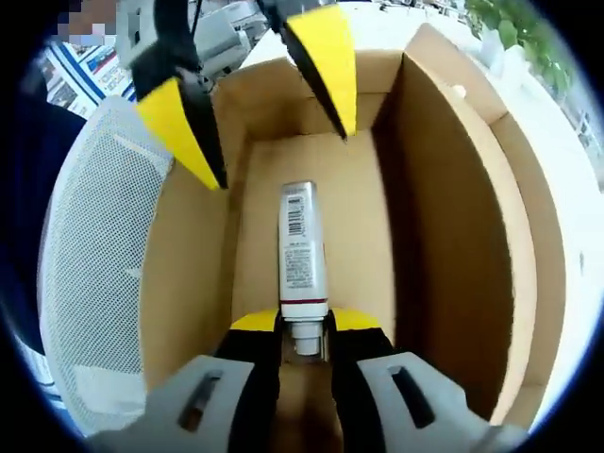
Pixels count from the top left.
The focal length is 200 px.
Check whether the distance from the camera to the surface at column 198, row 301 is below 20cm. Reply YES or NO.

YES

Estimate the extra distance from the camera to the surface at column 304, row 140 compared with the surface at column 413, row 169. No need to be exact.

It's 7cm deeper.

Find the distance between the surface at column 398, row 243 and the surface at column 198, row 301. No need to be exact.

Best guess: 14cm.

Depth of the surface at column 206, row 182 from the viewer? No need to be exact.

It's roughly 7cm from the lens.

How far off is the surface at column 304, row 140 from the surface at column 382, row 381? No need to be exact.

Looks like 20cm.

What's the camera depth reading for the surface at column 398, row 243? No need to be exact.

Its depth is about 14cm.

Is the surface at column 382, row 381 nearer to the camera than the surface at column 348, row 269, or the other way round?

Looks like the surface at column 382, row 381.

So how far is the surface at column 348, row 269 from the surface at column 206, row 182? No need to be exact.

Roughly 11cm.

